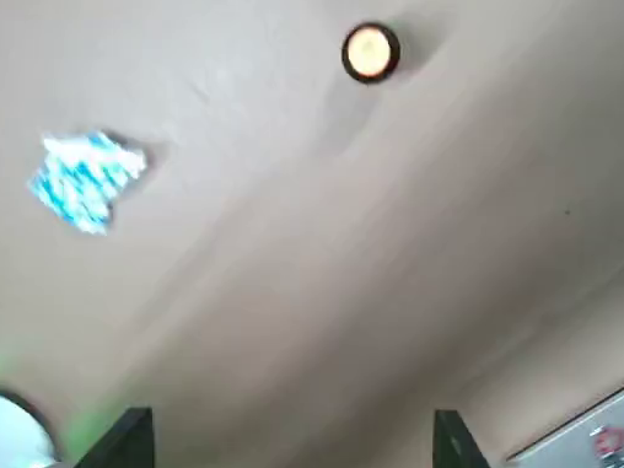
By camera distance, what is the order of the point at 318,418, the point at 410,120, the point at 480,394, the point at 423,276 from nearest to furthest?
the point at 410,120 < the point at 423,276 < the point at 480,394 < the point at 318,418

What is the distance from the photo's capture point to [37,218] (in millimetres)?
527

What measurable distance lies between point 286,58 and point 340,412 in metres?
0.40

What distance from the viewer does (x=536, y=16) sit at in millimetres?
399

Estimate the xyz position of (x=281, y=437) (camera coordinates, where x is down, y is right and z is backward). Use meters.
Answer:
(0.256, -0.038, -0.584)

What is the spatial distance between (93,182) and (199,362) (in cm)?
23.5

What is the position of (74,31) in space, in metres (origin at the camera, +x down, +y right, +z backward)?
(-0.188, -0.221, -0.455)

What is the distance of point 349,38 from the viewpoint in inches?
13.84

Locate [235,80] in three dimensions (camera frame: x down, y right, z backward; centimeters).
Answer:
(-14.1, -7.1, -45.0)

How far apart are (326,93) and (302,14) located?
0.226 feet

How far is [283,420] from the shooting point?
57.5 cm

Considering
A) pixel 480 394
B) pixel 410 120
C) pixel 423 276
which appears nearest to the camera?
pixel 410 120

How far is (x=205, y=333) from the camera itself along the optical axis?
54.8 cm

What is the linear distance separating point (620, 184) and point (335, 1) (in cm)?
30.4

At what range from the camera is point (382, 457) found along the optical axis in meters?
0.57

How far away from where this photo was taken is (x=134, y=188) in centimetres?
49.9

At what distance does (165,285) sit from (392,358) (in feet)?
0.88

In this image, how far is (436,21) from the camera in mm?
410

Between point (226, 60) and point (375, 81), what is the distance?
154 millimetres

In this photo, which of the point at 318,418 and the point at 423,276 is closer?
the point at 423,276

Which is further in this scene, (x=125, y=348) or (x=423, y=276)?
(x=125, y=348)

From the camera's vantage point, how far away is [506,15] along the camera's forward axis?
40.1cm

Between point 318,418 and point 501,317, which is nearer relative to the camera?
point 501,317
